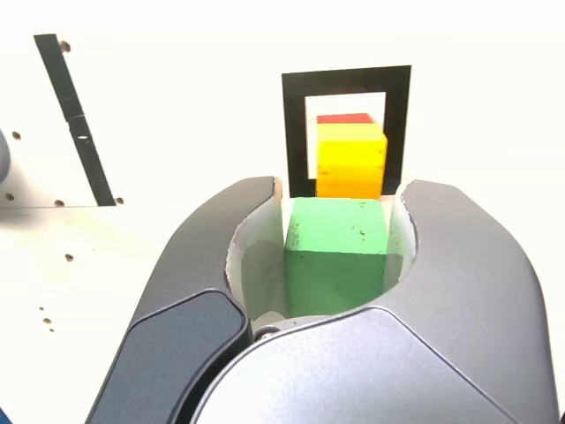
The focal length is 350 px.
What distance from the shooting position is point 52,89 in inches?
11.22

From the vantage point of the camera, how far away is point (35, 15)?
0.259 meters

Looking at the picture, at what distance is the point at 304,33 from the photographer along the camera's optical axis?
250mm

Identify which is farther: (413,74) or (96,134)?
(96,134)

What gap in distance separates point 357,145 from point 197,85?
0.146 m

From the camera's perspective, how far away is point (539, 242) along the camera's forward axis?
31.4 centimetres

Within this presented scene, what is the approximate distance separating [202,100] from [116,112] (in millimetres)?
77

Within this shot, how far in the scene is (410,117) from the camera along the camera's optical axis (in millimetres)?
271

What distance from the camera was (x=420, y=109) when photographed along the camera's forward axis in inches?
10.55

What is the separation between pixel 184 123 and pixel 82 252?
19.2 centimetres

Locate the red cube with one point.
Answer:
(344, 118)

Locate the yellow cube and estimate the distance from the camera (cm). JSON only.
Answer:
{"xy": [350, 160], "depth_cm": 20.6}

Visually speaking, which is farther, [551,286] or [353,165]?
[551,286]

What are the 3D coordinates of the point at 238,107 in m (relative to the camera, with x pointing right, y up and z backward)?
(-0.033, 0.085, -0.279)

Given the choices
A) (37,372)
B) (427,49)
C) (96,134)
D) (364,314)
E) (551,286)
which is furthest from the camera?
(37,372)

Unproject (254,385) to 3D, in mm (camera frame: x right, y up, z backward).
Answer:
(-4, -27, -53)

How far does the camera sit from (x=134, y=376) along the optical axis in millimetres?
60

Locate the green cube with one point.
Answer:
(335, 252)

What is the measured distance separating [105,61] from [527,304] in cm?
30.9

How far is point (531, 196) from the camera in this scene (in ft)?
0.966
